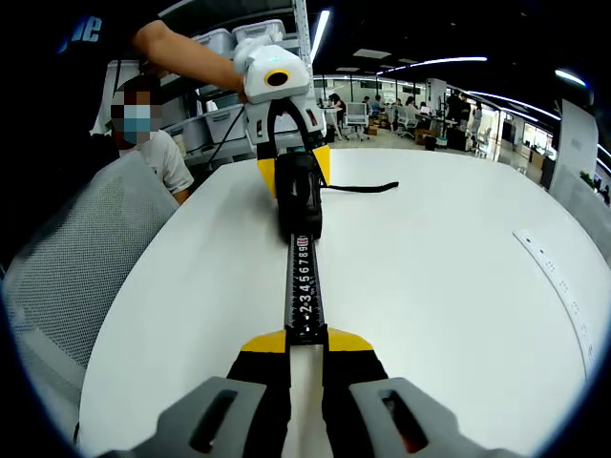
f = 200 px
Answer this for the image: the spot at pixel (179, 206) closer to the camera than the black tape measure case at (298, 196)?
no

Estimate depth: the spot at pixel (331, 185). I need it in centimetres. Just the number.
31.3

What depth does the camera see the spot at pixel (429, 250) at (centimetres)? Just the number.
19.1

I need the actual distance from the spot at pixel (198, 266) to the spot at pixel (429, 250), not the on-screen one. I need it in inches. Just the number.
10.1

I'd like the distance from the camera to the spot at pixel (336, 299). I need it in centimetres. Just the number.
15.9

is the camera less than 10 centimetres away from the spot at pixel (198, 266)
no

